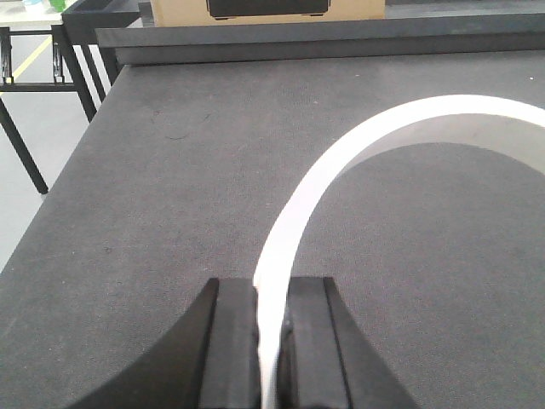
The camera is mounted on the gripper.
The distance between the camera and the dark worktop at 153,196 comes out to 55.4 cm.
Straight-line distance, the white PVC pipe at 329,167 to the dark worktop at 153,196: 46.6 cm.
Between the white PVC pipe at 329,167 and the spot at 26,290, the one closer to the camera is the white PVC pipe at 329,167.
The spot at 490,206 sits 51.6 cm from the camera.
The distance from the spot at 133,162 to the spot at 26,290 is 24.0 cm.
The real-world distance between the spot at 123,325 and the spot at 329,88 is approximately 54.1 cm.
